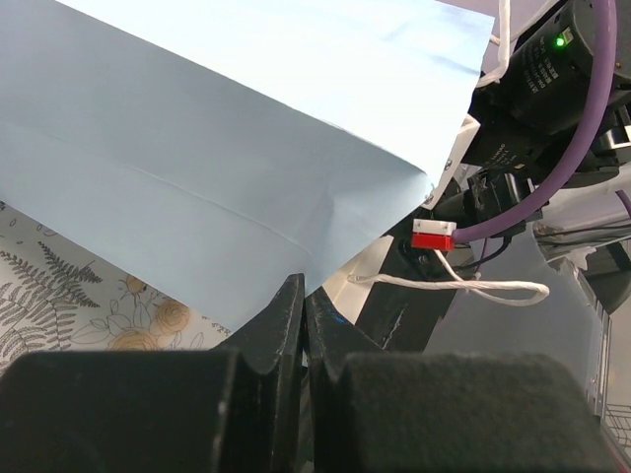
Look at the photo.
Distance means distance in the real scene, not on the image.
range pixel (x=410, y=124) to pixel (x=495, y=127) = 0.154 m
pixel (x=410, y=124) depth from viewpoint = 0.120 m
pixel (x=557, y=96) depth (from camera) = 0.205 m
